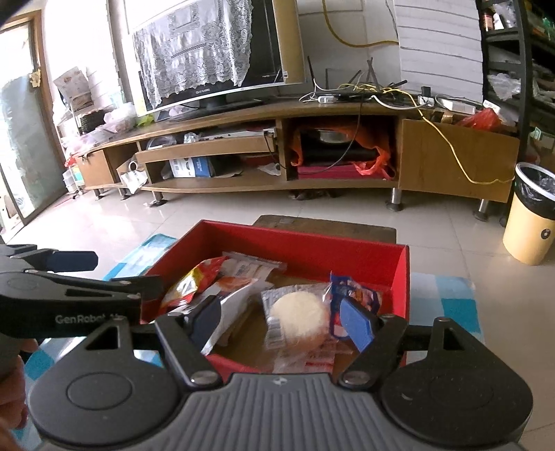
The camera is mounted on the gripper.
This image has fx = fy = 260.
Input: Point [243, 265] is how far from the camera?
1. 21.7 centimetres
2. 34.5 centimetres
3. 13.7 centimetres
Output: 2
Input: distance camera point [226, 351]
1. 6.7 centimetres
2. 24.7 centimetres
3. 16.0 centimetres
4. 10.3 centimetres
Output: 2
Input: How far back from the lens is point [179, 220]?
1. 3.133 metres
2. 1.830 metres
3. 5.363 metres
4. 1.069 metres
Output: 4
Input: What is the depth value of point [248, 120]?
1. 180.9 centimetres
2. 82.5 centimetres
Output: 2
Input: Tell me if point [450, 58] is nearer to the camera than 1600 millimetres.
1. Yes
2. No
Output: 1
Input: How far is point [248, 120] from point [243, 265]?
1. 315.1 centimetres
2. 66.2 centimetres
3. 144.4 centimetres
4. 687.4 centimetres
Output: 2
